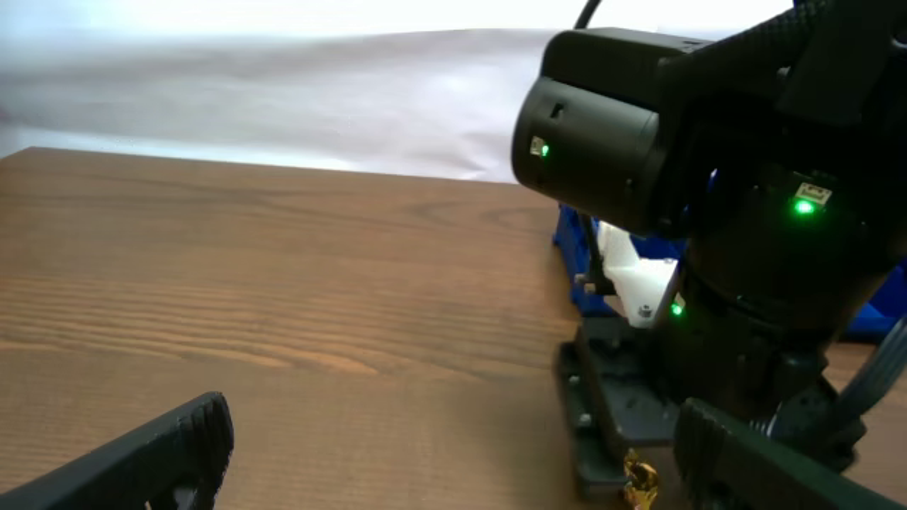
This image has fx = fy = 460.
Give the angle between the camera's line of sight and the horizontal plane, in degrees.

32°

